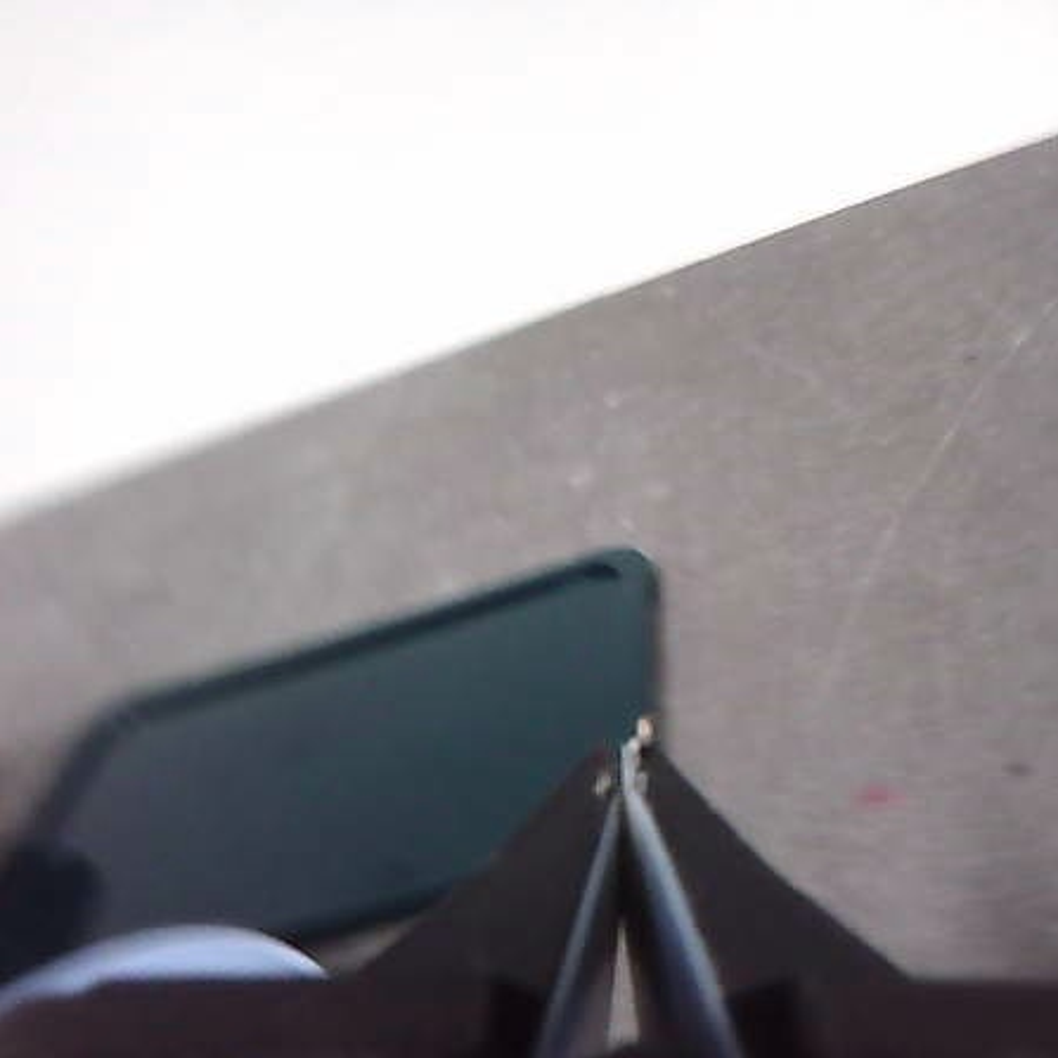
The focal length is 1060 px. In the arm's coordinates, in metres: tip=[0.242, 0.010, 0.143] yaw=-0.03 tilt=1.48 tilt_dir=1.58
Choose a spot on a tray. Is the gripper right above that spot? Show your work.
Tray: pixel (370, 746)
Where the gripper would land: below the picture
Error right in the picture ≈ -0.137 m
Error up in the picture ≈ 0.215 m
Picture right, in the arm's axes = (cos(yaw), sin(yaw)) = (cos(-0.03), sin(-0.03)) = (1.000, -0.030)
Picture up, in the arm's axes = (-sin(yaw), cos(yaw)) = (0.030, 1.000)
Move = error right * picture right + error up * picture up = -0.137 * (1.000, -0.030) + 0.215 * (0.030, 1.000) = (-0.131, 0.219) m
Goal = tip + move = (0.242, 0.010) + (-0.131, 0.219) = (0.111, 0.229) m
Distance to move = sqrt((-0.131)^2 + 0.219^2) = 0.255 m
Lined up (within 0.02 m)? 0.255 >= 0.02, so no
